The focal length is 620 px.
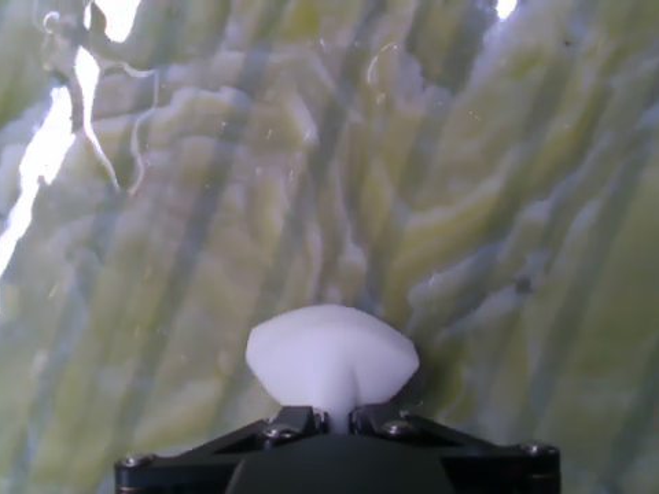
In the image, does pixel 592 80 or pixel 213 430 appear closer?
pixel 592 80

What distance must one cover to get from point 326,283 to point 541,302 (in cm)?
9.3

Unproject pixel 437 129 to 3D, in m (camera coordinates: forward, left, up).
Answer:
(0.263, -0.046, 0.050)

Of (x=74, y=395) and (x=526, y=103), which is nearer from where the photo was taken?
(x=526, y=103)

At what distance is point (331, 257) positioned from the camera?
0.270 metres

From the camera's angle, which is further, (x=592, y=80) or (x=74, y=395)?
(x=74, y=395)

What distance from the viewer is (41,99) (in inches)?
10.79

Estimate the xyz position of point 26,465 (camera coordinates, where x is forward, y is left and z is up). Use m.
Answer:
(0.286, 0.136, -0.098)

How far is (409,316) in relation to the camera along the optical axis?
269 mm

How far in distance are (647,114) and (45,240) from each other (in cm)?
26.4

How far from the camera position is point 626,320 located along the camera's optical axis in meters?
0.263

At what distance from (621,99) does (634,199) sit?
4.2 cm

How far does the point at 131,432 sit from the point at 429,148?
18.2 centimetres

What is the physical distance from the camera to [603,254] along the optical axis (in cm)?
26.2

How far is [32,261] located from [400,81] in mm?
179

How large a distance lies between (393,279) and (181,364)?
101mm

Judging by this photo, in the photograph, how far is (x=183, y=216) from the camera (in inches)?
10.75

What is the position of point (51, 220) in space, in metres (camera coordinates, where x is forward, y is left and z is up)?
(0.277, 0.122, 0.012)

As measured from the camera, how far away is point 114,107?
0.272m

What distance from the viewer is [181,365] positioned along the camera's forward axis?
0.912 ft

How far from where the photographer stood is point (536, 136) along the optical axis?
10.24 inches
